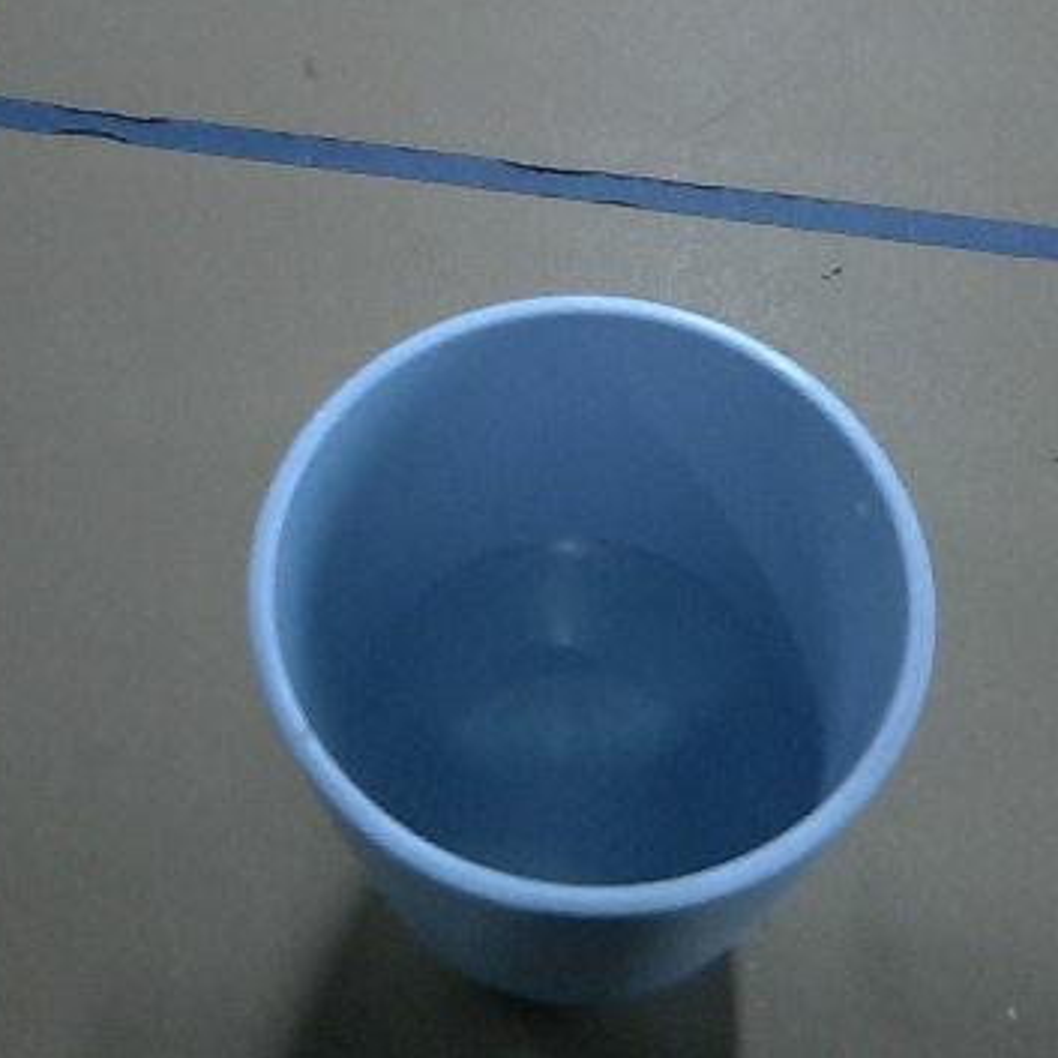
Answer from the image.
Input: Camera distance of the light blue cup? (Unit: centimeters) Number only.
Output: 22.4
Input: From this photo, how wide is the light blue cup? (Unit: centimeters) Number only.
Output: 7.7
